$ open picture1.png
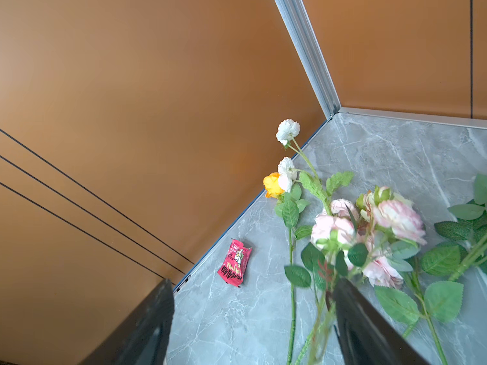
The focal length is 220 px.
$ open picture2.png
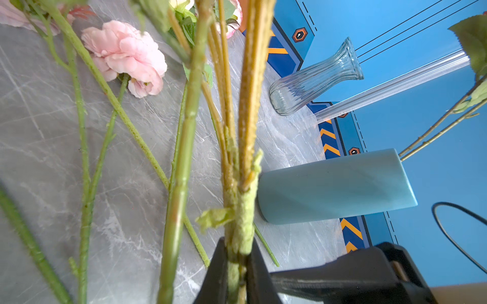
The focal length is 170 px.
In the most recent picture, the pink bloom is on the left.
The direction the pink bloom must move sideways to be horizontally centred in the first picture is left.
